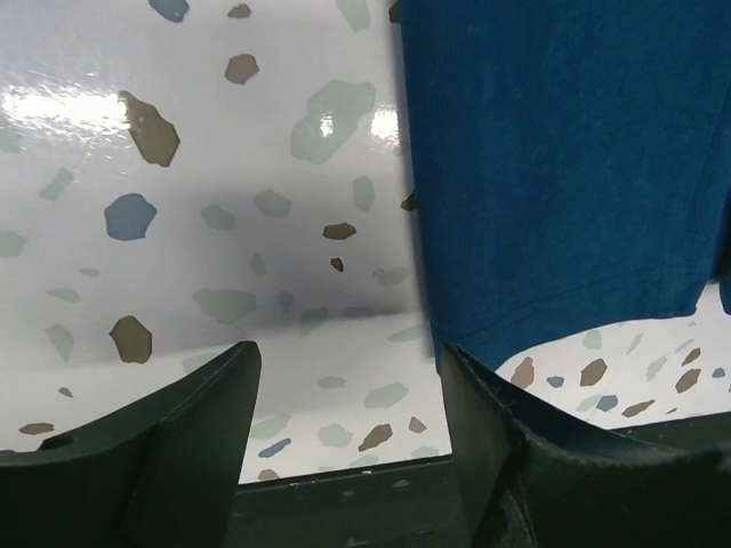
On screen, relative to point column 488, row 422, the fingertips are higher.
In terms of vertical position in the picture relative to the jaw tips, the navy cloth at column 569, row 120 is further up.
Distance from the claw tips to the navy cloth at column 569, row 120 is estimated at 10.1 centimeters.
